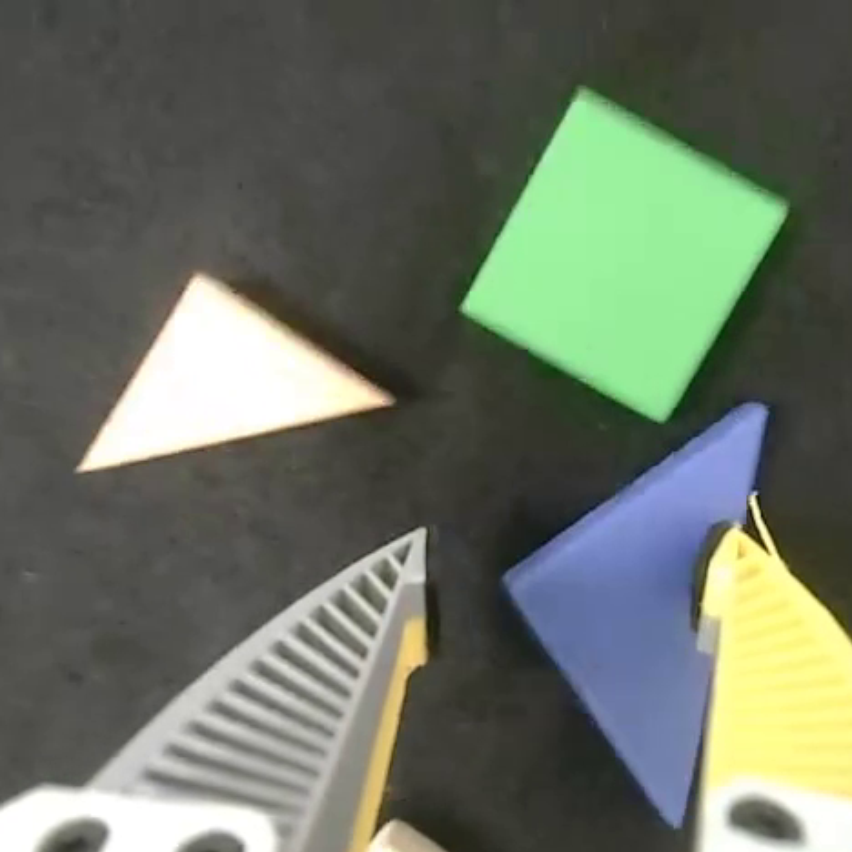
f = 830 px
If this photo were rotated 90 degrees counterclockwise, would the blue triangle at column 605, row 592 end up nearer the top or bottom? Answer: top
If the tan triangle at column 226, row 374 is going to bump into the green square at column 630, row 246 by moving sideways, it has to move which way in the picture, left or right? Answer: right
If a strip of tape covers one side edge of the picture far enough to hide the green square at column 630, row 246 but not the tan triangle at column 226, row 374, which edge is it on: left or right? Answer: right
